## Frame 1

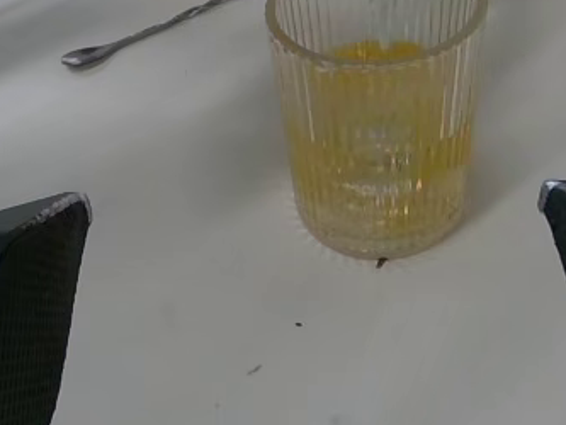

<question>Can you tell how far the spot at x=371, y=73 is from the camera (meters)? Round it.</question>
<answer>0.20</answer>
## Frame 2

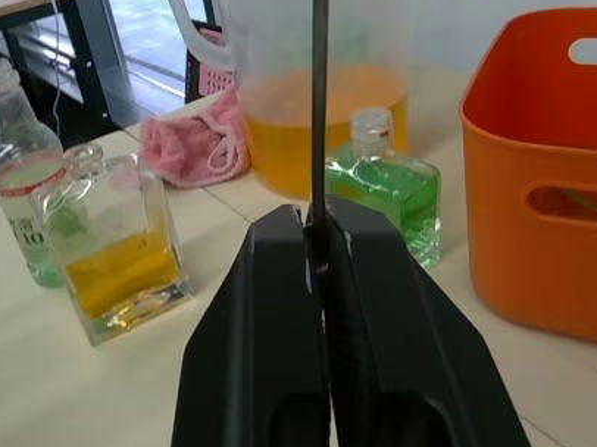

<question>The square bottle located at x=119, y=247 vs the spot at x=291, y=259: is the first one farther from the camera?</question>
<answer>Yes.</answer>
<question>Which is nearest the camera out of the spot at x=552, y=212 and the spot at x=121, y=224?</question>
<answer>spot at x=552, y=212</answer>
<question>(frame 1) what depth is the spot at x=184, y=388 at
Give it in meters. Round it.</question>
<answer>0.22</answer>
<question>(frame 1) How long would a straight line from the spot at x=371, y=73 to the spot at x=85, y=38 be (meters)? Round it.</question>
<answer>0.22</answer>
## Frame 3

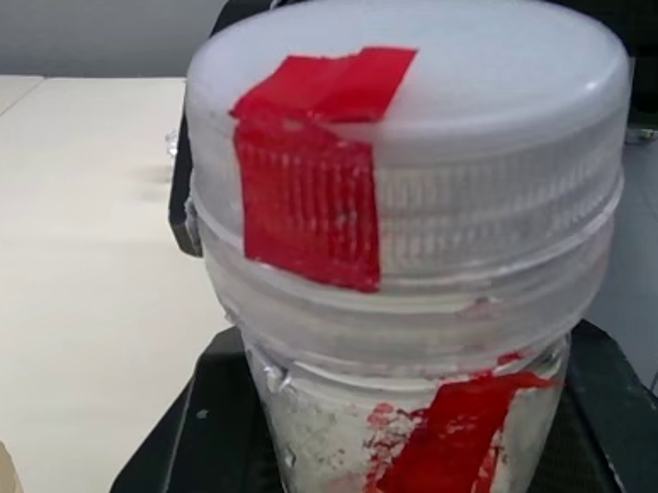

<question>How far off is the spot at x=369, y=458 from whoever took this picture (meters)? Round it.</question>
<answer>0.06</answer>
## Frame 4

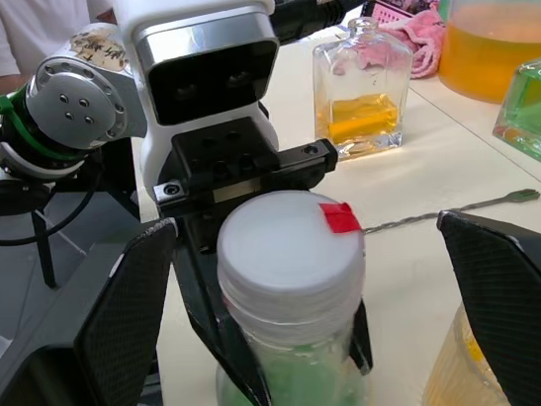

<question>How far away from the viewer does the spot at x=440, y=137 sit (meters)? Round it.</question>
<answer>0.46</answer>
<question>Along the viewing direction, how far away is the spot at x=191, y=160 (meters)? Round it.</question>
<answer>0.14</answer>
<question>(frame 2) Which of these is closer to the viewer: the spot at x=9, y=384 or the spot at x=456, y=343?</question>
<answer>spot at x=456, y=343</answer>
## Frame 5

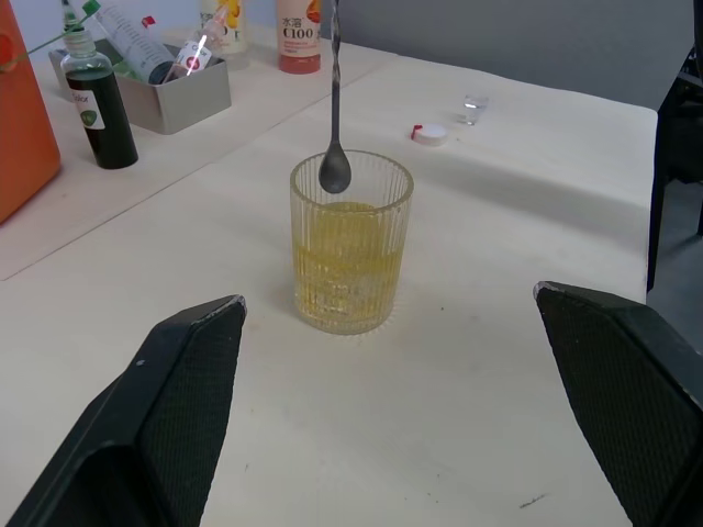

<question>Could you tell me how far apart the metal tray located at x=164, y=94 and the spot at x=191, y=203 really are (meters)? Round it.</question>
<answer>0.14</answer>
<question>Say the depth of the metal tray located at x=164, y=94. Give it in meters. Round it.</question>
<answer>0.44</answer>
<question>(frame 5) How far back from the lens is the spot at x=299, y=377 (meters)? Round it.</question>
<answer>0.25</answer>
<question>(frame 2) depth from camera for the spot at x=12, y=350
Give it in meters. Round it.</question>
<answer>0.44</answer>
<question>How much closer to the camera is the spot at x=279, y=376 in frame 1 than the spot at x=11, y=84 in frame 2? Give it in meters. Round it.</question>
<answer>0.19</answer>
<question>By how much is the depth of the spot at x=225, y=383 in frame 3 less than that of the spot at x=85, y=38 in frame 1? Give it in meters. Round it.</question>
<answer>0.29</answer>
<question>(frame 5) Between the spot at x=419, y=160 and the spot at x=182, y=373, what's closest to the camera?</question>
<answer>spot at x=182, y=373</answer>
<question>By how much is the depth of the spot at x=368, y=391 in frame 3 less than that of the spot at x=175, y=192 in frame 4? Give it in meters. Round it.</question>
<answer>0.08</answer>
